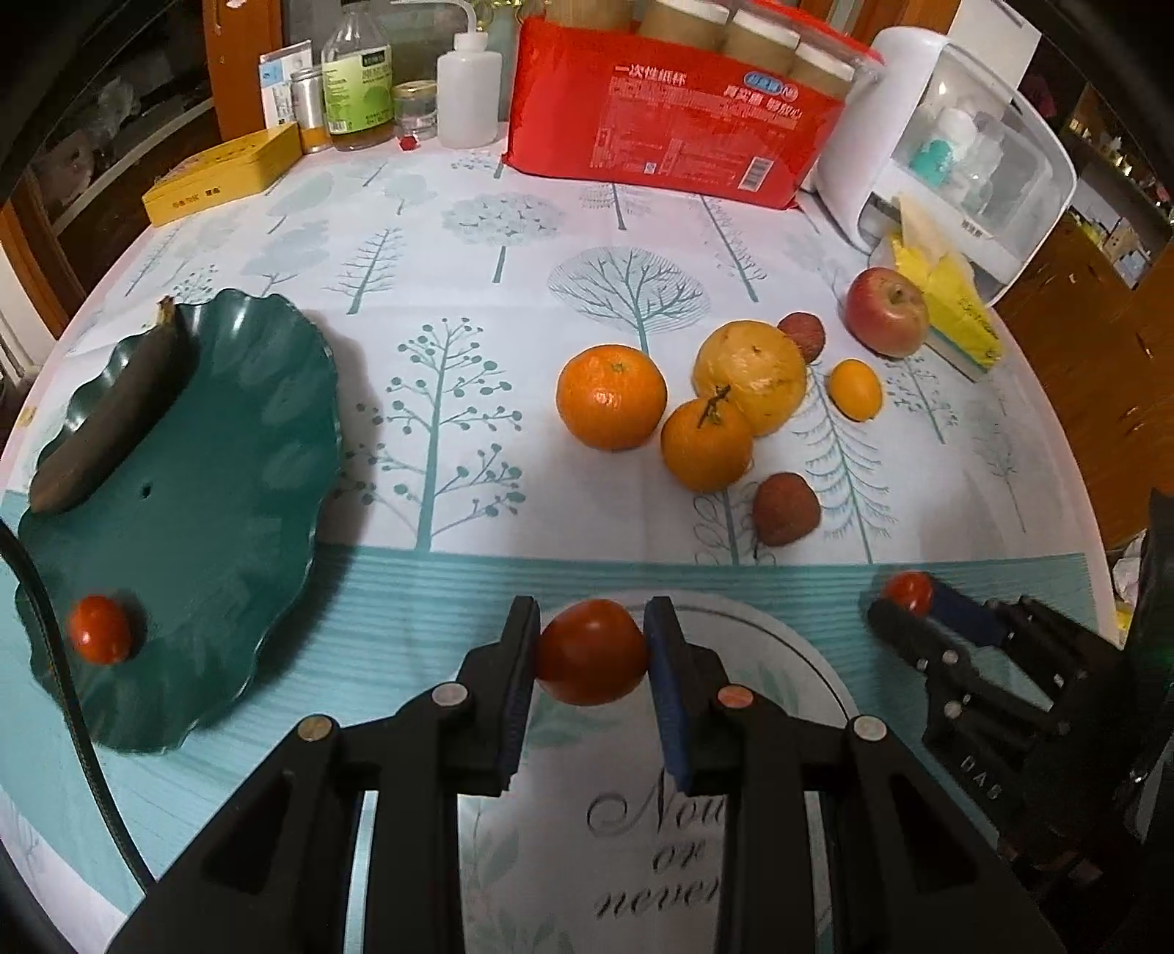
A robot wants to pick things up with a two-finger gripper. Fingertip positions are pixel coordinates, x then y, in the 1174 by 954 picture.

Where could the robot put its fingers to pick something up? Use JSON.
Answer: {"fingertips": [[713, 519], [828, 537]]}

